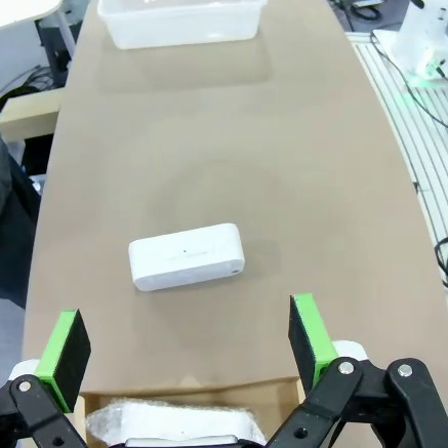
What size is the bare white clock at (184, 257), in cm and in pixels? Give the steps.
True size ≈ 13.1 cm
Endpoints: (130, 268), (241, 247)
Size in the image = √((241 − 130)² + (268 − 247)²) = 113 px
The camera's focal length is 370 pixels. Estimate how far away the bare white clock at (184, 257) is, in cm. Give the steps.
Distance from the camera = focal length × true size / size in the image = 370 × 13.1 / 113 = 42.9 cm
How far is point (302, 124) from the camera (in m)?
0.593
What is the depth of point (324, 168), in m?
0.549
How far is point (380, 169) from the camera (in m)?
0.539
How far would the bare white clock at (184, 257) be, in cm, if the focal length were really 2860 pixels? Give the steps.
Distance from the camera = focal length × true size / size in the image = 2860 × 13.1 / 113 = 331.6 cm
